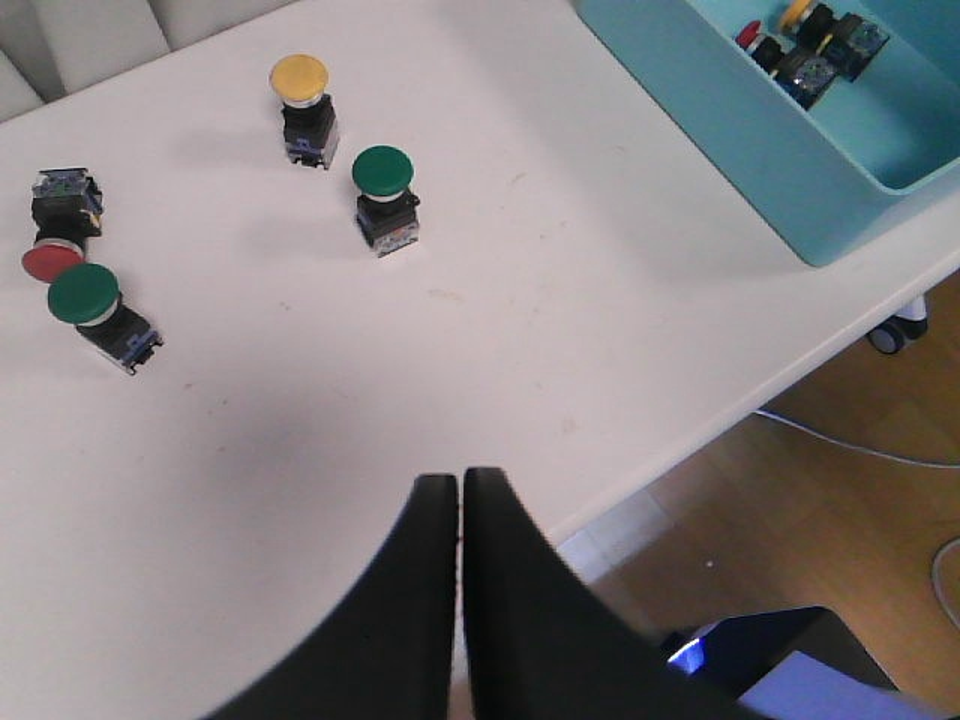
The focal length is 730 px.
For someone facing the camera, would it be right to tell them the cap at pixel (297, 78) is on their right compared to the green button at pixel (84, 291)?
A: no
B: yes
Answer: A: no
After turning the picture upside down, would the cap at pixel (297, 78) end up nearer the top edge than the green button at pixel (84, 291)?
A: no
B: yes
Answer: A: no
To crop the cap at pixel (297, 78) out of this picture while leaving the green button at pixel (84, 291) in, which edge, right or left, should the crop come from?
A: left
B: right
Answer: B: right
